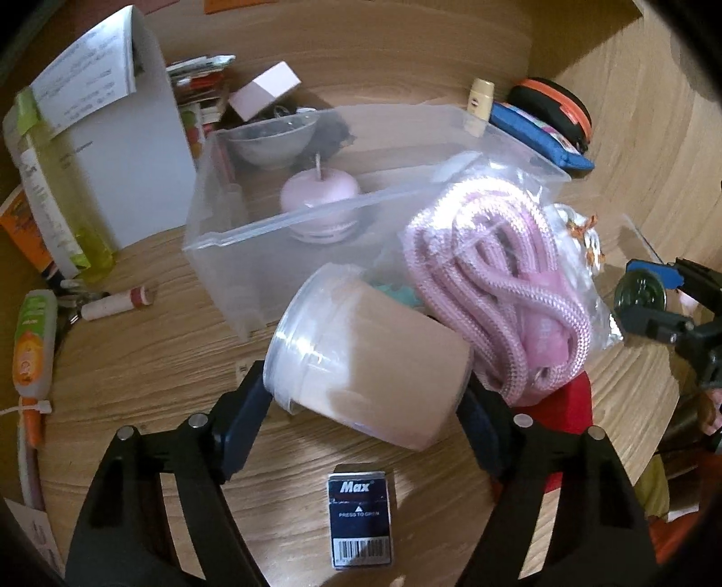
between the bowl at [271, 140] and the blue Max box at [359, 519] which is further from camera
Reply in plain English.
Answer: Of the bowl at [271, 140] and the blue Max box at [359, 519], the camera is farther from the bowl.
